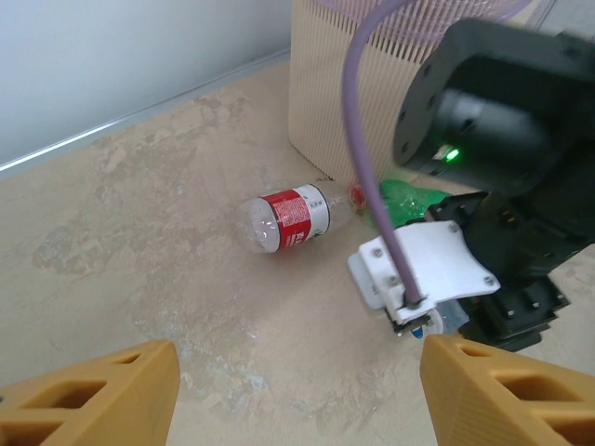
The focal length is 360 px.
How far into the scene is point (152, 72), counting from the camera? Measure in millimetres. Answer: 623 millimetres or so.
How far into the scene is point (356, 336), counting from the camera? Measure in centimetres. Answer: It's 37 centimetres away.
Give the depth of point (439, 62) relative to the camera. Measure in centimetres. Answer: It's about 16 centimetres away.
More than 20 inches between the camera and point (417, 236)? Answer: No.
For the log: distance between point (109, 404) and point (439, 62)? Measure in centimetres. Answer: Close to 17 centimetres.
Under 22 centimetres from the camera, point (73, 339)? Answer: No.
